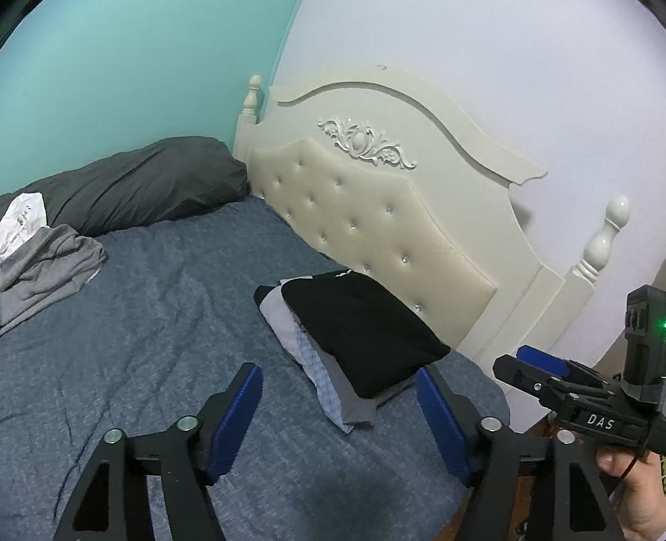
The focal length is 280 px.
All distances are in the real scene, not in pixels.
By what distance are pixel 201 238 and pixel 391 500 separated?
2.964 ft

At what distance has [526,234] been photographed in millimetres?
575

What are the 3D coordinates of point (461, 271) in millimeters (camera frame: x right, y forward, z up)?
(312, 632, 2)

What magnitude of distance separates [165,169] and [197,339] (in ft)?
2.18

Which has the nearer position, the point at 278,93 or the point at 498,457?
the point at 498,457

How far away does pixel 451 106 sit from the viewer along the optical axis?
541 mm

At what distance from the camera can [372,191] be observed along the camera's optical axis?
0.76 m

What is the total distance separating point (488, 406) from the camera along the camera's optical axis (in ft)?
1.73

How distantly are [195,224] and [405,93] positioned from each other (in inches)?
31.79

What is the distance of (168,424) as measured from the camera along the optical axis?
374 millimetres

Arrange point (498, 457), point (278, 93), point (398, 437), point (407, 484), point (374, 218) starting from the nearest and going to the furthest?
point (498, 457), point (407, 484), point (398, 437), point (374, 218), point (278, 93)

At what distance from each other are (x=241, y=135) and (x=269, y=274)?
2.628 feet

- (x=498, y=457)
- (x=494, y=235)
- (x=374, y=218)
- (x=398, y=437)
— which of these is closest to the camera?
(x=498, y=457)

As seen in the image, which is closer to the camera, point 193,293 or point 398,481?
point 398,481

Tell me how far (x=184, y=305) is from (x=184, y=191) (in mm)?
481

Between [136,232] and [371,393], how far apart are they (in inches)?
35.23

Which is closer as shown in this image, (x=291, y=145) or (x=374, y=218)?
(x=374, y=218)

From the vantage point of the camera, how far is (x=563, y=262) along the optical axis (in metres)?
0.51

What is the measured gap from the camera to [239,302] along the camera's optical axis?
68.5 centimetres

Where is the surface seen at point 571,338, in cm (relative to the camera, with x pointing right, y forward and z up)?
(61.6, 51.1, -16.0)

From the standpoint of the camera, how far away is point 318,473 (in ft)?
1.22

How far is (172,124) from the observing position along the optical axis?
0.94m

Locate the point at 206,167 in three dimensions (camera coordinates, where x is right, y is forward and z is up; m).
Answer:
(-0.469, 0.918, 0.391)
